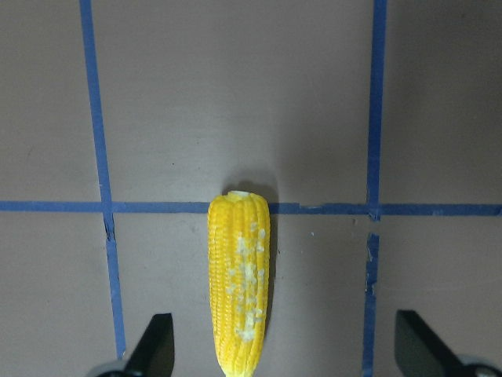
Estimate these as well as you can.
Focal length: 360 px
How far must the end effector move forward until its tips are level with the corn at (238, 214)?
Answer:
about 0.121m
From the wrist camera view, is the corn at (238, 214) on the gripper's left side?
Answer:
yes
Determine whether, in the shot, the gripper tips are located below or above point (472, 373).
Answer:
above
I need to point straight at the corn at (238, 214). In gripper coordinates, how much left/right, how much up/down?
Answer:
0.025m left, 0.026m up
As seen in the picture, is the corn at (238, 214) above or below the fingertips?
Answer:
above
